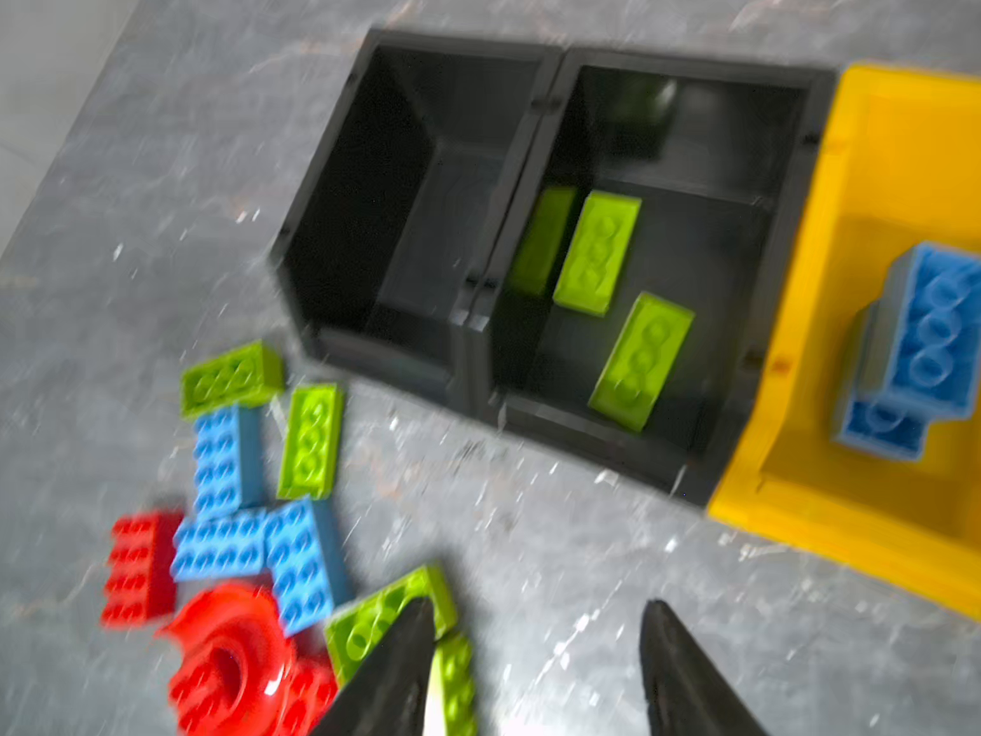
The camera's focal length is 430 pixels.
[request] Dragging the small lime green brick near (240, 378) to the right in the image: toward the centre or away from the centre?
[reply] Toward the centre
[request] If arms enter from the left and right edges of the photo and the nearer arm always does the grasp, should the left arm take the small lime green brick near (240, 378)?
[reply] Yes
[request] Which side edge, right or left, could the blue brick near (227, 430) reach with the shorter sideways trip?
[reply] Left
